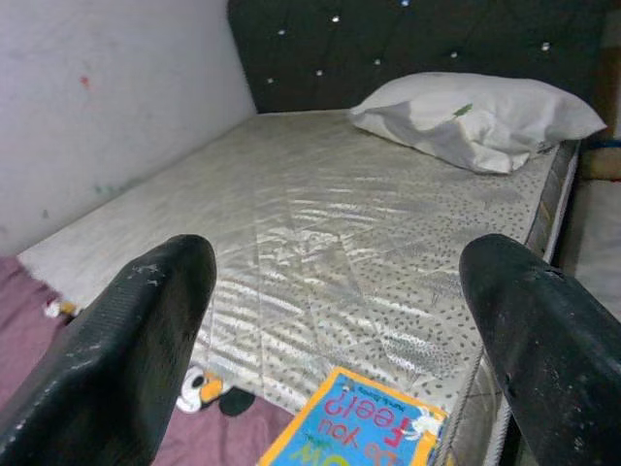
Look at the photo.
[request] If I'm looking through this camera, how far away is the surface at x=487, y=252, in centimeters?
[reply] 9.4
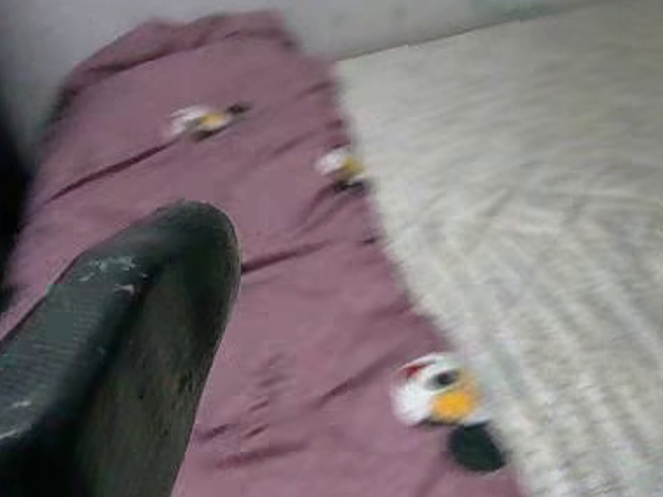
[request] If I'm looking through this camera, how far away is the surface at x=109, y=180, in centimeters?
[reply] 103.9
